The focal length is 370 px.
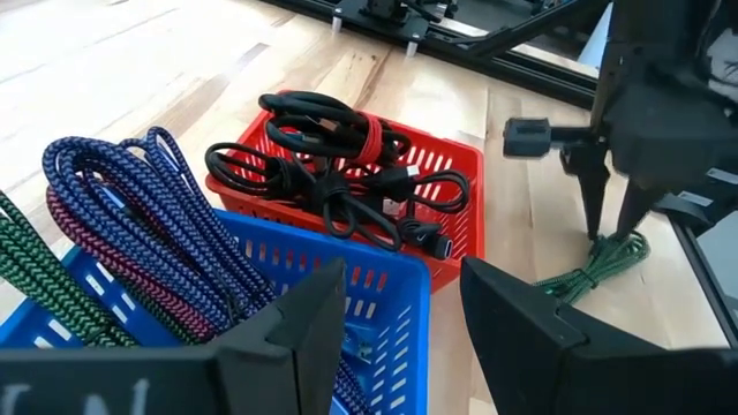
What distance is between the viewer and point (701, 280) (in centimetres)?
31.5

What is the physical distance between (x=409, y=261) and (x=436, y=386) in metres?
0.078

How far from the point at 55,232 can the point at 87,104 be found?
13.4cm

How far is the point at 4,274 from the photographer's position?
0.121 meters

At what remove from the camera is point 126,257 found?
5.45 inches

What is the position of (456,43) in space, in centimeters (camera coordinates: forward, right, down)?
(50.2, 11.3, -22.7)

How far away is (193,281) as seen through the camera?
14.5 centimetres

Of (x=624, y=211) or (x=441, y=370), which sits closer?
(x=441, y=370)

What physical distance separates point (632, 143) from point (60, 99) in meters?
0.411

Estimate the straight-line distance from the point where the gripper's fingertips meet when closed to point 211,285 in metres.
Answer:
0.085

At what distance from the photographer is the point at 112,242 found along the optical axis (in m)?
0.131

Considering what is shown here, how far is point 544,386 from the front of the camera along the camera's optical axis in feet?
0.214

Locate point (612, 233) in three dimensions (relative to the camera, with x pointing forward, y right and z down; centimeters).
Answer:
(33.5, 21.8, 2.0)

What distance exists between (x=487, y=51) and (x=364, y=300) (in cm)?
42.1

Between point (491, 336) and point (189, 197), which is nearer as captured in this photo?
point (491, 336)

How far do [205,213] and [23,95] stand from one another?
250mm

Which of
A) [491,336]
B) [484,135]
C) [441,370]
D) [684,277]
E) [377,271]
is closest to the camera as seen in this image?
[491,336]

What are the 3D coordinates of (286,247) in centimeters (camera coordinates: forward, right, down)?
(18.4, -4.2, 1.8)

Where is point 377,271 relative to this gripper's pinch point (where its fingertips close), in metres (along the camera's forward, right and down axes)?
(0.079, -0.007, 0.011)

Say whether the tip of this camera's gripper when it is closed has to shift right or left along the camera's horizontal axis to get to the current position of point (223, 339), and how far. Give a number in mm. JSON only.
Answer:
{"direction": "left", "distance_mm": 35}

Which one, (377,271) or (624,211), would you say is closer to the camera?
(377,271)

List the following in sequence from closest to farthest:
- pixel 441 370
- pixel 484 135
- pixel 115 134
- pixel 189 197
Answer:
pixel 189 197 → pixel 441 370 → pixel 115 134 → pixel 484 135

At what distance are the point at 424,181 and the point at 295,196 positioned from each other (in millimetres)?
84

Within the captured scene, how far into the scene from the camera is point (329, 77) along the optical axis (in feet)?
1.353

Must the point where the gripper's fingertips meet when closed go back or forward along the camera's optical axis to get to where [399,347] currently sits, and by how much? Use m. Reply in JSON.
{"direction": "forward", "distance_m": 0.064}

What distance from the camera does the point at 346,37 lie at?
0.499 meters

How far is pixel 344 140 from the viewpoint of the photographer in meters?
0.196
